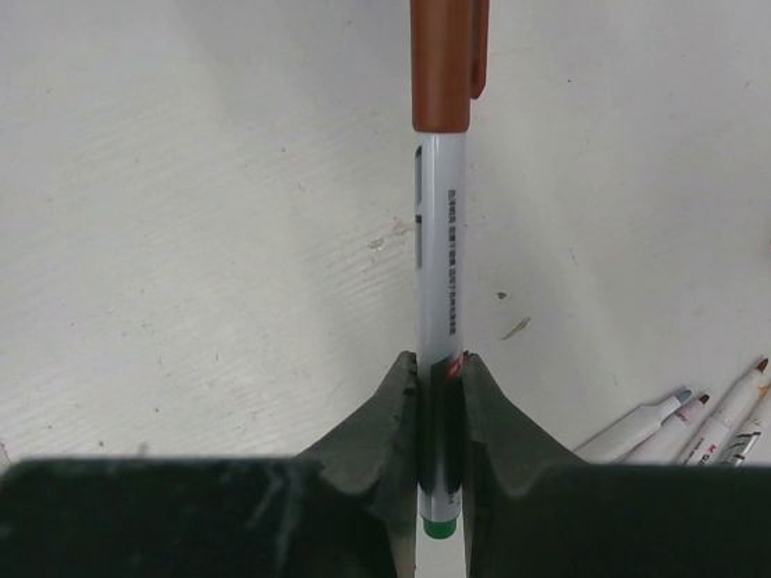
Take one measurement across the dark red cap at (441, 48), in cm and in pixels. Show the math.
Physical size ~ 1.4 cm
Opposite edges: (411, 48), (485, 48)
Apparent size = 485 - 411 = 74 px
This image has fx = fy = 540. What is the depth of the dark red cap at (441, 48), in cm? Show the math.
Distance from the camera = focal length * physical size / apparent size = 540 * 1.4 / 74 = 10.2 cm
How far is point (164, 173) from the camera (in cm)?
23.6
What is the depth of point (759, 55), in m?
0.24
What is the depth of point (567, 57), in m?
0.24
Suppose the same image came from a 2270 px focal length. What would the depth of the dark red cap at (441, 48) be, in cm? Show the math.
Distance from the camera = focal length * physical size / apparent size = 2270 * 1.4 / 74 = 42.9 cm
